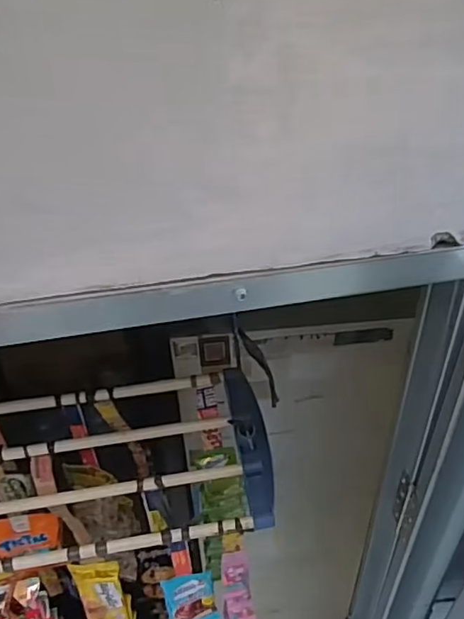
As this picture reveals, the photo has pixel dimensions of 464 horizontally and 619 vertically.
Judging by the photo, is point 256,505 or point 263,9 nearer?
point 263,9

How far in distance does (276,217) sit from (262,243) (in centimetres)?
2.1

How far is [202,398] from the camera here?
2.844ft

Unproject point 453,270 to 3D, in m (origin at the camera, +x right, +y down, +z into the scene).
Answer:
(0.211, -0.033, 0.536)

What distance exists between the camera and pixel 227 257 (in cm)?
42.5

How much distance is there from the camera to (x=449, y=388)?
55.6 centimetres

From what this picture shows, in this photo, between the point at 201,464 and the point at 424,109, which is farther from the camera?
the point at 201,464

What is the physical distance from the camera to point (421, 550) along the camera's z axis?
2.313 ft

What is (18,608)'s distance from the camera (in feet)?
2.291

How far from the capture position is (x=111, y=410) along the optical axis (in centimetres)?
86.3

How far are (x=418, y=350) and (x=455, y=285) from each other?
110 millimetres

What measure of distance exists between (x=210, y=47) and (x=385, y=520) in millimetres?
661

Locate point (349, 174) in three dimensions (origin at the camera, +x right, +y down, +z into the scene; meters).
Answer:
(0.083, -0.088, 0.412)

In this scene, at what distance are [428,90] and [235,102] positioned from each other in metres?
0.128

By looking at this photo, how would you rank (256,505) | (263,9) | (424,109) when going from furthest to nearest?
(256,505), (424,109), (263,9)

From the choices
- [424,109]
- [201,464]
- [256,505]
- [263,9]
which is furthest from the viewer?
[201,464]

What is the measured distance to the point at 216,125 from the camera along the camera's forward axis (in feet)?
1.270

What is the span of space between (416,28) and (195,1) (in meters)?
0.133

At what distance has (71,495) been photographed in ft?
2.575

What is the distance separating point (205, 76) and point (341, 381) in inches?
31.94

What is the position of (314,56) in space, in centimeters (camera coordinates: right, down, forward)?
(5.2, -14.3, 37.1)

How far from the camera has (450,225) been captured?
45.1 centimetres
